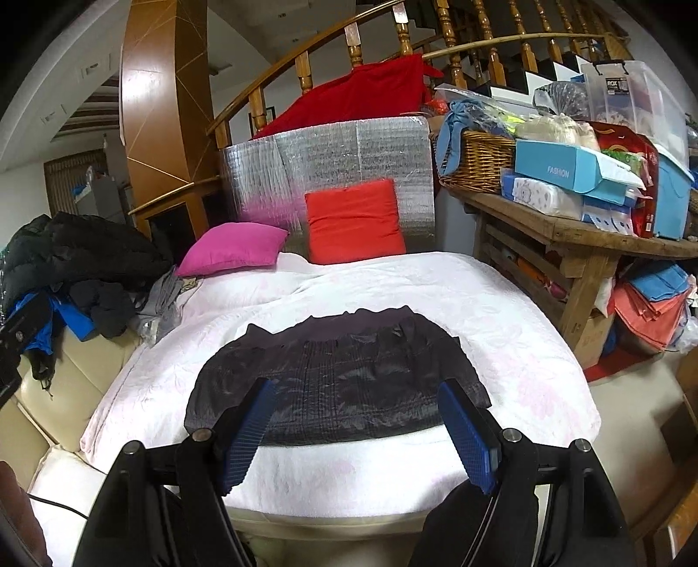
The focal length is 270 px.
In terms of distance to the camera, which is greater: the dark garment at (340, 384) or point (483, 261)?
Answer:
point (483, 261)
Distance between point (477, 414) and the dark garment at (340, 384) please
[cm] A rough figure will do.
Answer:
37cm
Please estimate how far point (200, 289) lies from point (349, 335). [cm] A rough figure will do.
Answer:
68cm
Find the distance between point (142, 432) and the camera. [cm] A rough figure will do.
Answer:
42cm
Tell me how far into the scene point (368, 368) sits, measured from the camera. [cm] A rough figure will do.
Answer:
46cm
